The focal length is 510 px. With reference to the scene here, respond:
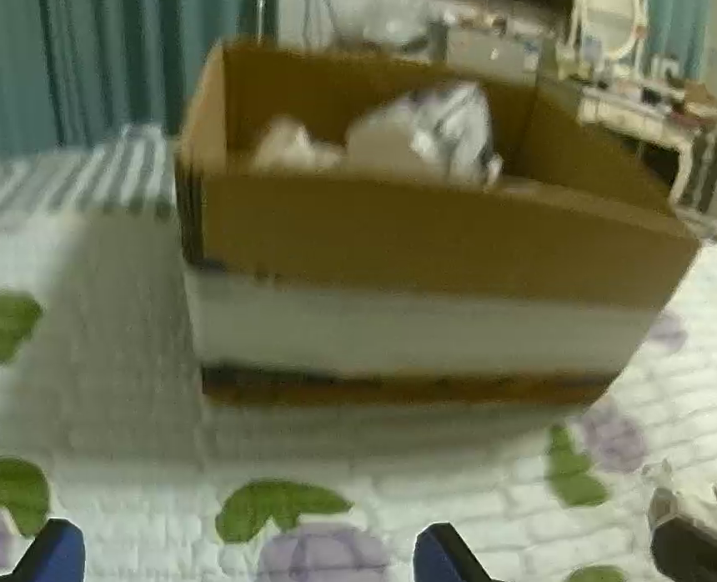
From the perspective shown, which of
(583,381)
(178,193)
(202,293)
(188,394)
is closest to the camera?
(178,193)

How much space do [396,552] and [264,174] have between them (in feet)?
0.45

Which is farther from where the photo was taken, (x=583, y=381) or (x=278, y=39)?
(x=278, y=39)

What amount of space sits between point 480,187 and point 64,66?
201.7cm

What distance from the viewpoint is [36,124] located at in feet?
4.93

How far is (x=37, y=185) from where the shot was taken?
33.4cm

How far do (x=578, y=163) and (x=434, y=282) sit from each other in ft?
0.56

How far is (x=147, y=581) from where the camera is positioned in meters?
0.14

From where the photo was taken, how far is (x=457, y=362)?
0.20 meters

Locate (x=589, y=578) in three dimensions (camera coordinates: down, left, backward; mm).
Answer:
(110, -103, -176)

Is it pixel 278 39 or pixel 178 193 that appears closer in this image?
pixel 178 193

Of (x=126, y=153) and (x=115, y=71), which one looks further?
(x=115, y=71)

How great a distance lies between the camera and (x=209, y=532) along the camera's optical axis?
0.539ft

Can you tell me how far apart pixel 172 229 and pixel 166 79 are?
6.175 feet

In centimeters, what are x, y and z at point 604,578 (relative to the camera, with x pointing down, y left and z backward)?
(11.1, -11.2, -17.6)

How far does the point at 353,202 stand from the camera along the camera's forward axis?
0.15m

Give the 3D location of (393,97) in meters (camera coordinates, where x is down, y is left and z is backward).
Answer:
(-0.123, -0.026, -0.313)

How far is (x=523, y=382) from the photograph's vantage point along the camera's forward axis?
22.4 centimetres

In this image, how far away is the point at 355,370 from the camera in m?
0.20

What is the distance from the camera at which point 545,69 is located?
199.2 centimetres

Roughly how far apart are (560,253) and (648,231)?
4.2 cm

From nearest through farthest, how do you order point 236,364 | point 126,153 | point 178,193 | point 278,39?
point 178,193
point 236,364
point 126,153
point 278,39

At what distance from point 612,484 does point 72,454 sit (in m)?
0.24
